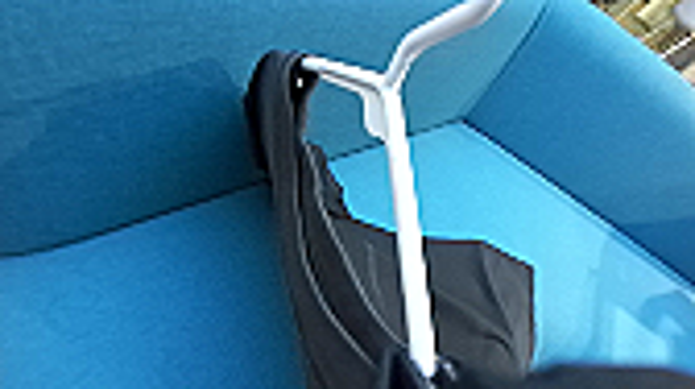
Q1. Which of the spot at (386, 196) and the spot at (287, 341) is at the greater distance from the camera?
A1. The spot at (386, 196)

Q2. How far is the spot at (262, 192) from me, looking through this camera? Use cm.
A2. 56.7 cm

Q3. Tell me how far it is between the spot at (287, 341) and the spot at (510, 196). Use cm.
A3. 63.1 cm

Q4. Which one's nearer, the spot at (510, 196) or the spot at (668, 258)?
A4. The spot at (510, 196)

